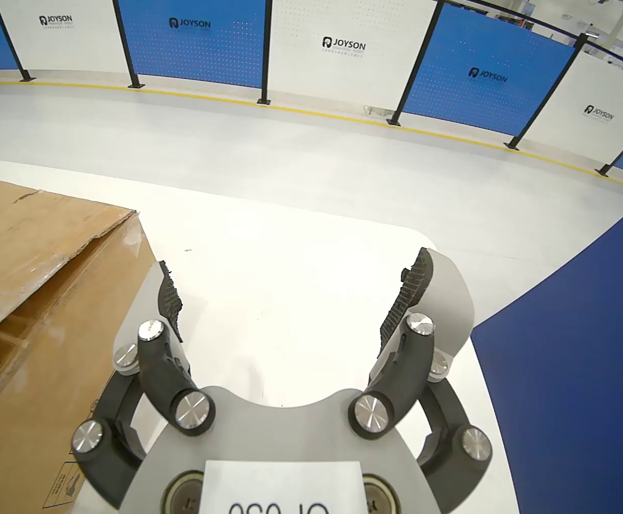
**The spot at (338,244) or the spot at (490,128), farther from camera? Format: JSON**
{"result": "spot at (490,128)"}

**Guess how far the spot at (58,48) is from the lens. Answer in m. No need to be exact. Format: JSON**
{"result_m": 2.0}

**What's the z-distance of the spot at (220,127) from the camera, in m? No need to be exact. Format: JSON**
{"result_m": 2.0}

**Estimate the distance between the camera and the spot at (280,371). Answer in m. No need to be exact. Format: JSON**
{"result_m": 0.3}

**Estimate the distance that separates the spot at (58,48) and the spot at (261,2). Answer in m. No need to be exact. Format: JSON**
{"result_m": 2.2}

